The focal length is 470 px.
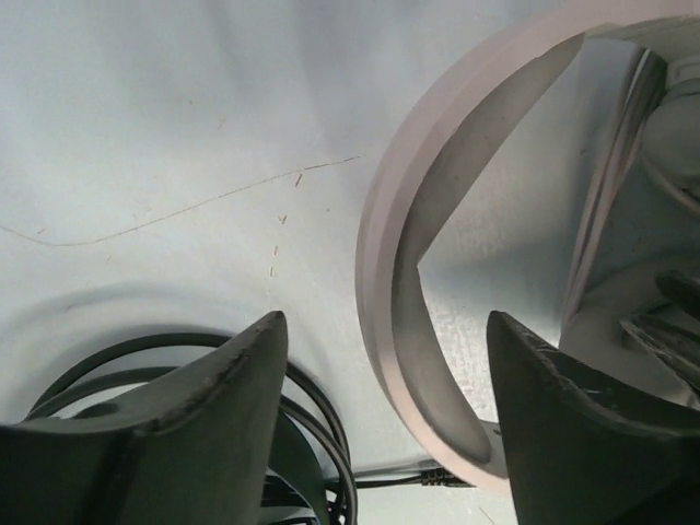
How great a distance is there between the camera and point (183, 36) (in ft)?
0.593

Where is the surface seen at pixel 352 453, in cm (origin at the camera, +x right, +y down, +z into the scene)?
(0.2, 11.1, 27.3)

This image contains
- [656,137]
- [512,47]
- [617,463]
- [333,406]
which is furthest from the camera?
[333,406]

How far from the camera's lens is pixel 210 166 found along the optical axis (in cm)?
20.2

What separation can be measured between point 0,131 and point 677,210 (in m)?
0.292

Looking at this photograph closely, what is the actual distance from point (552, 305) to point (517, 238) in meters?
0.044

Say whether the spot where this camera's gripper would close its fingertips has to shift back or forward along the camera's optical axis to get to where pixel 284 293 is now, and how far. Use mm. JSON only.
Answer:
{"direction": "forward", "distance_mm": 79}

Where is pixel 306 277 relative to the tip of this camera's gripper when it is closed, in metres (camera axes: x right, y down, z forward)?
(-0.032, -0.011, 0.075)

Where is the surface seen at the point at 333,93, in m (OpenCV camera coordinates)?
(-0.006, -0.067, 0.188)

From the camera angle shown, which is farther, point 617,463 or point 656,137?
point 656,137

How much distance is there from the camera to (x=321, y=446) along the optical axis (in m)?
0.266

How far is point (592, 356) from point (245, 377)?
6.06 inches

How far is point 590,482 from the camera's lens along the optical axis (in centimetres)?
6.9

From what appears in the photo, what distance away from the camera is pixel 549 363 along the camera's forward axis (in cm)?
9.6

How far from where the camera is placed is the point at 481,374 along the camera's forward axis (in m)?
0.248

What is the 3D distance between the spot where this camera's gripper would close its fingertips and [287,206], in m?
0.083

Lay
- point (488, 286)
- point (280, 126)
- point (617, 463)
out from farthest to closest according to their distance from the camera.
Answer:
point (488, 286), point (280, 126), point (617, 463)

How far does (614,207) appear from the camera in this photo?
0.206 meters

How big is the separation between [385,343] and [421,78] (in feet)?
0.361

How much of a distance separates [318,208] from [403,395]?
0.319 ft

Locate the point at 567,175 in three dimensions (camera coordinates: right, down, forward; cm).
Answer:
(9.6, -3.9, 20.0)

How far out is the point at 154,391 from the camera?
8.7 cm

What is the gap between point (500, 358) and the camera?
12.7cm

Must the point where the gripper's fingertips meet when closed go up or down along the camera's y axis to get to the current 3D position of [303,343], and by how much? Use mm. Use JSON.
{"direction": "down", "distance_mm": 23}

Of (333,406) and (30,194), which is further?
(333,406)

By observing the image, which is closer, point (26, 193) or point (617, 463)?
point (617, 463)

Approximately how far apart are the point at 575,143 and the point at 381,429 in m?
0.180
